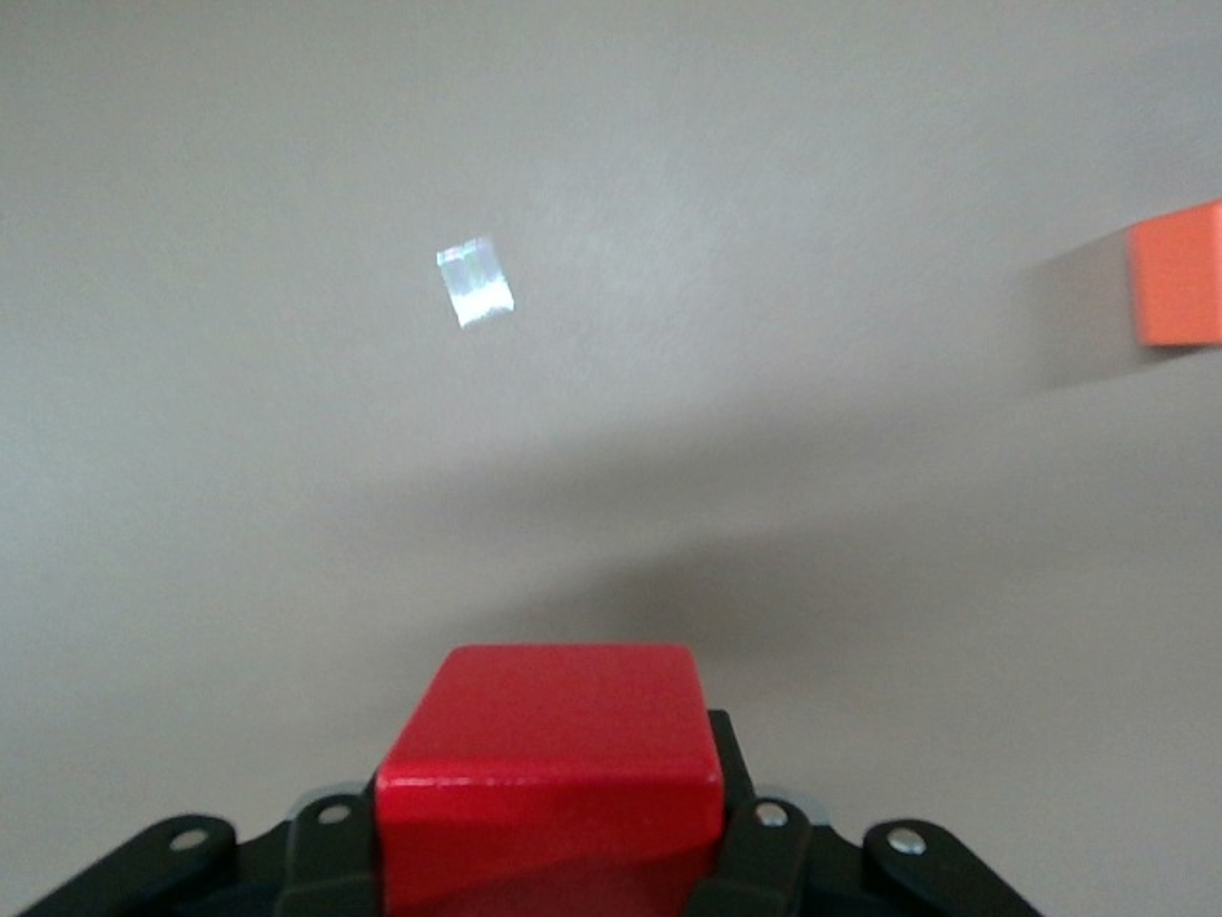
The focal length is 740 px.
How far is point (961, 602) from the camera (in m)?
0.314
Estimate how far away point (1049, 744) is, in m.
0.323
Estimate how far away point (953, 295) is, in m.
0.295
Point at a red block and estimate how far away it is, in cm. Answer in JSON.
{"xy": [548, 784], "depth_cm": 10.4}
